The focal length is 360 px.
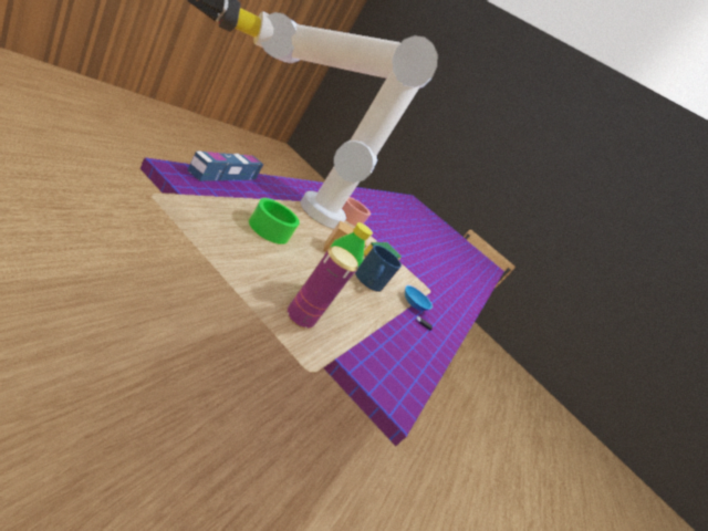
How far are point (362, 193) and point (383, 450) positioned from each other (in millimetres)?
1190

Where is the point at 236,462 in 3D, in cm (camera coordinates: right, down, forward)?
(-41.0, 68.7, 126.7)

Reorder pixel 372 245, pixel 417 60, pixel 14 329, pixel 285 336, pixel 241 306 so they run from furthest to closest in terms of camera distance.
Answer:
pixel 241 306 → pixel 14 329 → pixel 372 245 → pixel 417 60 → pixel 285 336

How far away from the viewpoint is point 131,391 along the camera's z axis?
4.094ft

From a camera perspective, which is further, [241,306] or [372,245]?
[241,306]

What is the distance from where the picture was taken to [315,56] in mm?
924

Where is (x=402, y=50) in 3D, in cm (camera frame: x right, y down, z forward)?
(10.5, -46.9, 79.4)

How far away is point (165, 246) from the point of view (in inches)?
75.88

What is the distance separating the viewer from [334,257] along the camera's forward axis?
0.523 meters

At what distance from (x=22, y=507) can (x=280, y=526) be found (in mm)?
696

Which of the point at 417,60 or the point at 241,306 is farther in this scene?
the point at 241,306

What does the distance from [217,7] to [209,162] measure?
403mm

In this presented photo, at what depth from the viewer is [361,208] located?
1170 millimetres

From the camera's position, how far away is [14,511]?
873 millimetres

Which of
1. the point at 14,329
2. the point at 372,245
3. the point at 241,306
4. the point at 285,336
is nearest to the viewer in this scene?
the point at 285,336

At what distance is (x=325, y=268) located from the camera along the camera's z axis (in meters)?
0.529

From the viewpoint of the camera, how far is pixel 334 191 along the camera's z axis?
0.949 metres

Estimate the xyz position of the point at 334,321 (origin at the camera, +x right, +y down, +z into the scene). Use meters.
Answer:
(-0.034, 0.099, 0.646)

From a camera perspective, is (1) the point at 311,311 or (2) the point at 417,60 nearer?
(1) the point at 311,311

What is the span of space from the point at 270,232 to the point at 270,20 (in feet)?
1.934

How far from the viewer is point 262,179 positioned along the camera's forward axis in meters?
0.971

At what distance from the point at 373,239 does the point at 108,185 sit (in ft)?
5.740

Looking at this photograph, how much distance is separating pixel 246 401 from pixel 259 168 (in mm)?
997
